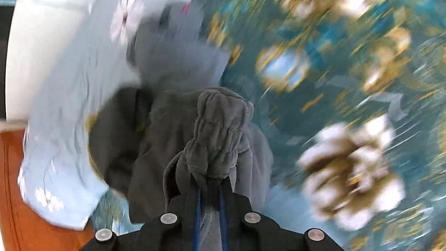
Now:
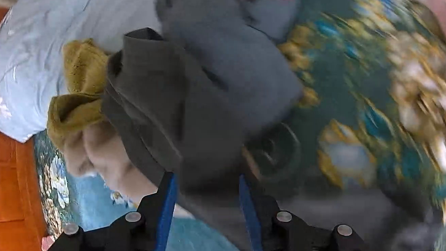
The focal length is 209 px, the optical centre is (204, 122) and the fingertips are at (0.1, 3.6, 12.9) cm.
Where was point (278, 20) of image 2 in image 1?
[195, 24]
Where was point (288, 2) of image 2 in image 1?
[190, 11]
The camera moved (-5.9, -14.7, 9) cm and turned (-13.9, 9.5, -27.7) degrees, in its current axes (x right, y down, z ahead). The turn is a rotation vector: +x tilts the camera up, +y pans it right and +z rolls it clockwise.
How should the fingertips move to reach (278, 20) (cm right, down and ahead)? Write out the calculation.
Match in image 1: (195, 24)
Lens distortion: significant, but it mostly cancels in the depth
With the camera's turn undone = (195, 24) rotated by (13.9, -9.5, 27.7) degrees = (225, -46)
Disparity in y = -46 - 20 = -66 px
Pixels from centre = -46 - 122 = -168 px
Depth = (focal length · move down - pixels from centre · move ahead) / disparity = (209 · (-14.7) - (-168) · 9) / (-66) = (-3072.3 - (-1512)) / (-66) = -1560.3 / (-66) = 23.6 cm
Right of the camera ≈ 9.6 cm
Down from the camera ≈ -13.2 cm
From the fingertips = (right, down, depth) - fingertips = (9.6, -13.2, 23.6) - (0.1, 3.6, 12.9) = (9.5, -16.8, 10.7) cm
Between the fingers? no
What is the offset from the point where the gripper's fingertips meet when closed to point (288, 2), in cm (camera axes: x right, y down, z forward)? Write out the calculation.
Match in image 1: (190, 11)
Lens distortion: significant, but it mostly cancels in the depth
With the camera's turn undone = (190, 11) rotated by (13.9, -9.5, 27.7) degrees = (228, -65)
Disparity in y = -65 - 2 = -67 px
Pixels from centre = -65 - 122 = -187 px
Depth = (focal length · move down - pixels from centre · move ahead) / disparity = (209 · (-14.7) - (-187) · 9) / (-67) = (-3072.3 - (-1683)) / (-67) = -1389.3 / (-67) = 20.7 cm
Right of the camera ≈ 10.1 cm
Down from the camera ≈ -14.4 cm
From the fingertips = (right, down, depth) - fingertips = (10.1, -14.4, 20.7) - (0.1, 3.6, 12.9) = (10.0, -18.0, 7.8) cm
Between the fingers? no
